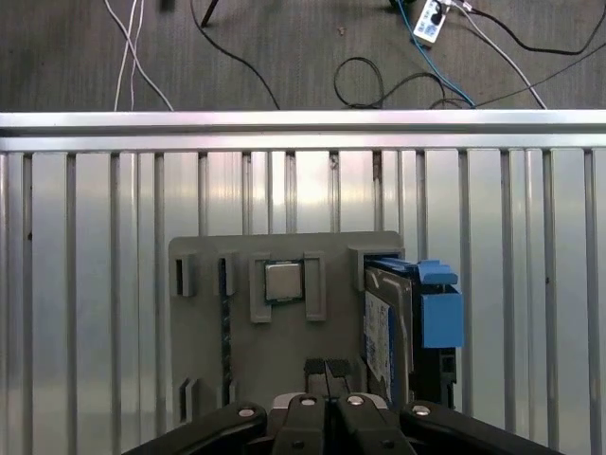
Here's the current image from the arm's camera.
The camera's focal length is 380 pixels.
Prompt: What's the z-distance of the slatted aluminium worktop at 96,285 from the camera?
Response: Looks like 33.9 centimeters.

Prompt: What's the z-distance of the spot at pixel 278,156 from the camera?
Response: Looks like 34.4 centimeters.

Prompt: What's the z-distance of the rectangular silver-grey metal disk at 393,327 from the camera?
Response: Looks like 21.6 centimeters.

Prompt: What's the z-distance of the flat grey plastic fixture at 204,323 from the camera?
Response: Looks like 33.0 centimeters.

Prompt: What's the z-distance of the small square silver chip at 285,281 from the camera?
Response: Looks like 32.4 centimeters.

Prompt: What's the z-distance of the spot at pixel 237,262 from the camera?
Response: Looks like 32.7 centimeters.

